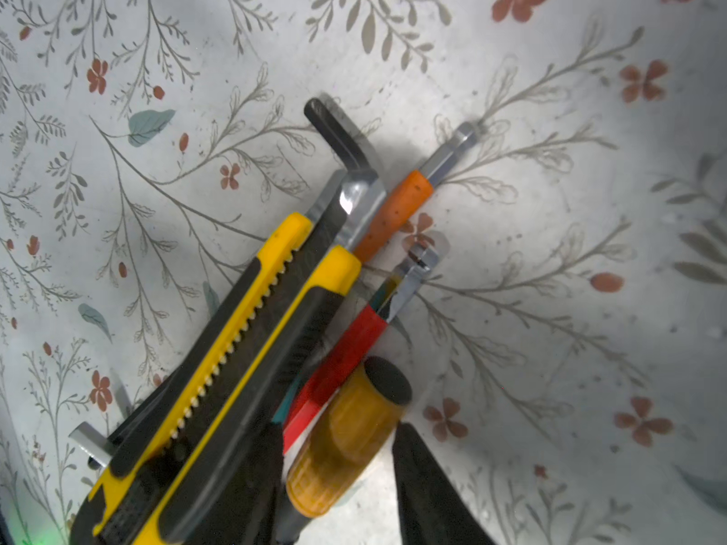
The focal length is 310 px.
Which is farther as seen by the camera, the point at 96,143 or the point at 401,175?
the point at 96,143

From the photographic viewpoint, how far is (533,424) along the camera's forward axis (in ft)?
0.34

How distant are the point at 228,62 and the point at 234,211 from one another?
0.214 feet

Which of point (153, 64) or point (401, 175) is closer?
point (401, 175)

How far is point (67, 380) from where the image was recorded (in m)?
0.17

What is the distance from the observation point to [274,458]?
0.265ft

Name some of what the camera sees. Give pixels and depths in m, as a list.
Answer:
- black hex key [334,137]: 0.116 m
- yellow utility knife [249,340]: 0.093 m
- amber screwdriver handle [343,448]: 0.097 m

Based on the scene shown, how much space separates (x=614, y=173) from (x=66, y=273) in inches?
10.23

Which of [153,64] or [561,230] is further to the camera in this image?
[153,64]

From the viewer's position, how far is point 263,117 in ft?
0.43

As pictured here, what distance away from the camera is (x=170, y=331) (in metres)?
0.14

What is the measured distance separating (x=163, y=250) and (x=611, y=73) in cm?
18.7

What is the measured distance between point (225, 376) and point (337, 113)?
0.10 m

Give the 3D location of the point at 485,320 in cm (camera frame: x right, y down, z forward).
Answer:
(4.1, 1.5, 10.7)

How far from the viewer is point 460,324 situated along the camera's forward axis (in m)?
0.11

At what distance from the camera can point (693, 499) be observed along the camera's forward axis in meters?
0.09

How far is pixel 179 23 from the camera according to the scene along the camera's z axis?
142 millimetres

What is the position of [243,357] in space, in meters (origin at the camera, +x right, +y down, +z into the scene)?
(-0.037, 0.025, 0.092)
